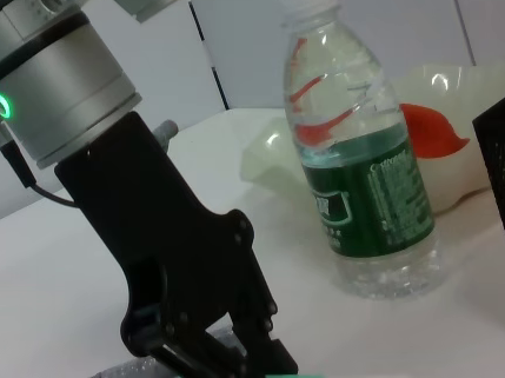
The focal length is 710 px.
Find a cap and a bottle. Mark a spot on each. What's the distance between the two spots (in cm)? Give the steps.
Cap: at (306, 0), depth ≈ 36.7 cm
Bottle: at (347, 125), depth ≈ 37.1 cm
Offset in the image plane ≈ 6.8 cm
Depth offset = 37.1 − 36.7 = 0.4 cm
Distance = √(offset in the image plane² + depth offset²) = √(6.8² + 0.4²) = 6.8 cm
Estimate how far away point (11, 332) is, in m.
0.524
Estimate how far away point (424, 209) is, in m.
0.385
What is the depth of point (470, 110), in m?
0.542
